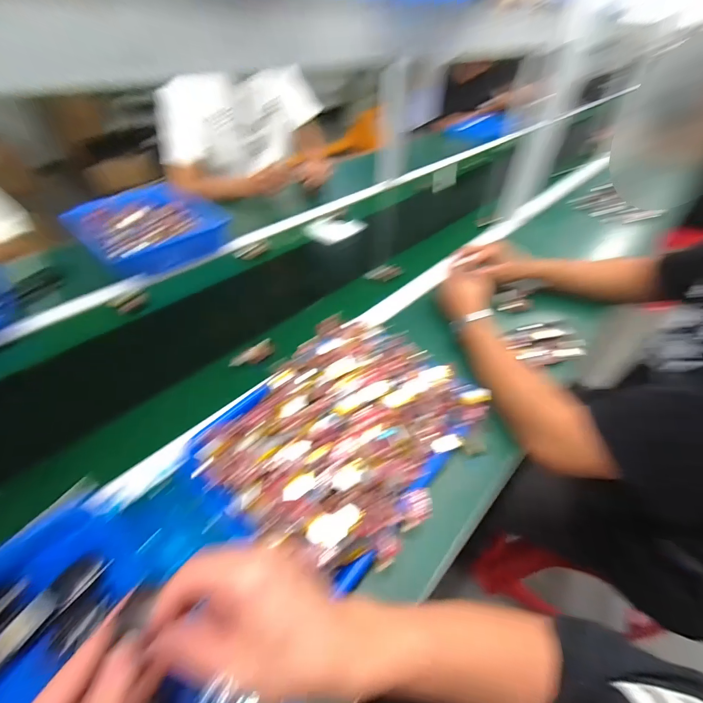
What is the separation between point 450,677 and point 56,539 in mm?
401

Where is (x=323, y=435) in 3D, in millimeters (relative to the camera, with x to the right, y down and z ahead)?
(-32, 96, 362)

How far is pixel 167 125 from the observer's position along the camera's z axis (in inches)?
34.58

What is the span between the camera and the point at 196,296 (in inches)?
27.91

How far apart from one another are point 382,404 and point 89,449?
0.452m

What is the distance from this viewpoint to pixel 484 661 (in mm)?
229

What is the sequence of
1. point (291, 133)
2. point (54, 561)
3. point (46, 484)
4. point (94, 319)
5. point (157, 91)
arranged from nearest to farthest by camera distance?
point (54, 561) < point (46, 484) < point (94, 319) < point (157, 91) < point (291, 133)

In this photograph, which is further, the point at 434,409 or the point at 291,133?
the point at 291,133

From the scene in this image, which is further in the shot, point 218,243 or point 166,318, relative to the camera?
point 218,243

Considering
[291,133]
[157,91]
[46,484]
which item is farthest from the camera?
[291,133]

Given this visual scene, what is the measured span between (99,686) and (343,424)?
0.254m

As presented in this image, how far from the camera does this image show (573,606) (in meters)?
0.896

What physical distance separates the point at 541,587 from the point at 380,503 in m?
0.995

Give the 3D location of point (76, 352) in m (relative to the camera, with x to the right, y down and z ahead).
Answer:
(-0.473, 0.001, 0.547)

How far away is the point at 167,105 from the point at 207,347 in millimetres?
684

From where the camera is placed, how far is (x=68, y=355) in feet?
1.792

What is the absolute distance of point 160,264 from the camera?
731 mm

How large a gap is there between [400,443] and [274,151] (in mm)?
1152

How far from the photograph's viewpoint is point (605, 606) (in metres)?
0.852

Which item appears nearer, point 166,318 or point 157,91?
point 166,318

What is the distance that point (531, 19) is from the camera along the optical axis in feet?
4.405

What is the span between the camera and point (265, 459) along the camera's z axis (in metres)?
0.360

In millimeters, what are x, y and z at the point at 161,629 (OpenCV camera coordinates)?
(-124, 181, 207)
